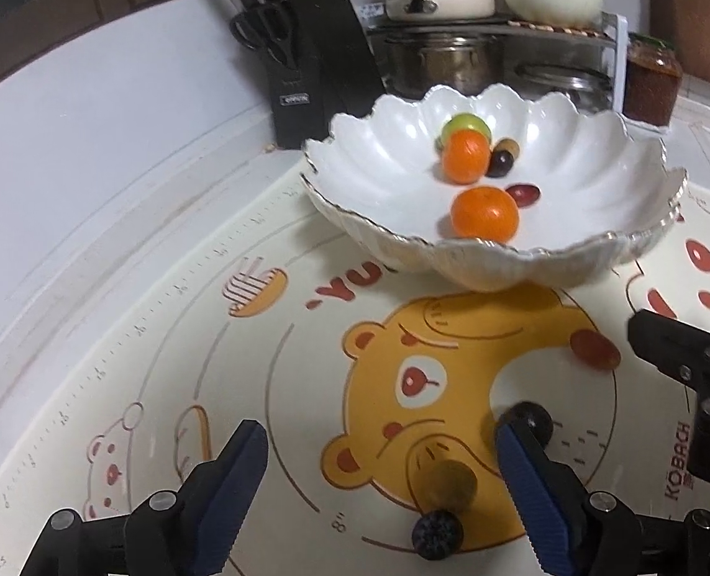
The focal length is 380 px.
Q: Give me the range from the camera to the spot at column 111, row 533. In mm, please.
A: Somewhere near 61 mm.
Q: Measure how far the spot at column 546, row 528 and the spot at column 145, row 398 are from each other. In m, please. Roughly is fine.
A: My estimate is 0.24 m.
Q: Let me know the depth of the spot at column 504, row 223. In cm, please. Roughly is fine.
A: It's 23 cm away.
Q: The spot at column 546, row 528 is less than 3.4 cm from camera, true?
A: No.
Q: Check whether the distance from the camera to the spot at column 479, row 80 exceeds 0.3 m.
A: Yes.
